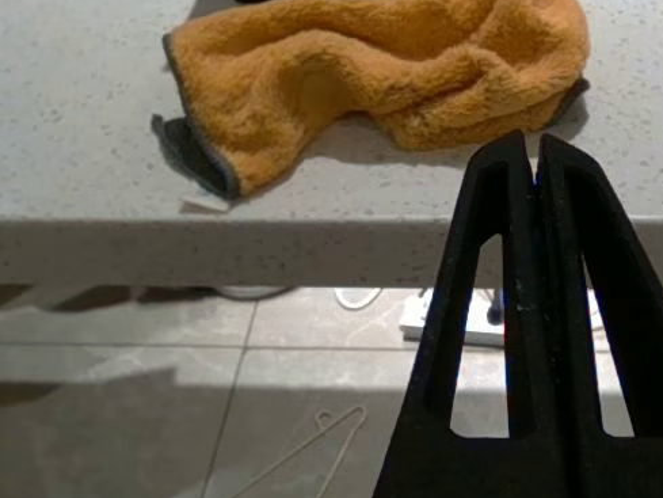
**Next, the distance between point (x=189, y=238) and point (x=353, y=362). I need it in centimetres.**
About 97.8 centimetres

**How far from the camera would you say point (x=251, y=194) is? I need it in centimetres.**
About 34.8 centimetres

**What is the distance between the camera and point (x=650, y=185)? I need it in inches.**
About 12.9 inches

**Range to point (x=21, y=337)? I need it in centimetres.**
About 143.4 centimetres

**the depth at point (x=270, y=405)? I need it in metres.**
About 1.281 metres

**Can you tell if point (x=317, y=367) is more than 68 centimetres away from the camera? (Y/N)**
Y

